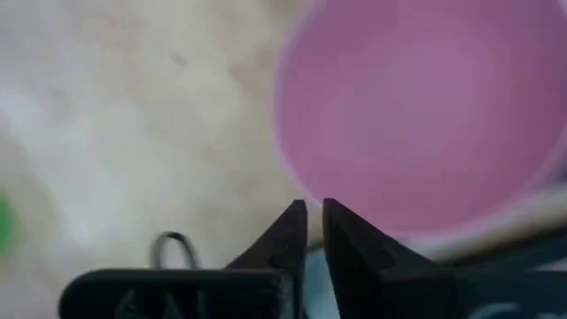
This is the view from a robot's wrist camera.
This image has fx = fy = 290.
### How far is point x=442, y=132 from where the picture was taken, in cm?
Roughly 20.8 cm.

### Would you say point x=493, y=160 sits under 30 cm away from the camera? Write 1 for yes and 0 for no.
1

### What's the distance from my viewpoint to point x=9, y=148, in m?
Roughly 0.284 m.

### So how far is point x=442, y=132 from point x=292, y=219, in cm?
Roughly 17.0 cm.

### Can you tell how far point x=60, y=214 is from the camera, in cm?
Roughly 28.9 cm.

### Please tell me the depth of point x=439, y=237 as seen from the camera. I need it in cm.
Roughly 21.9 cm.

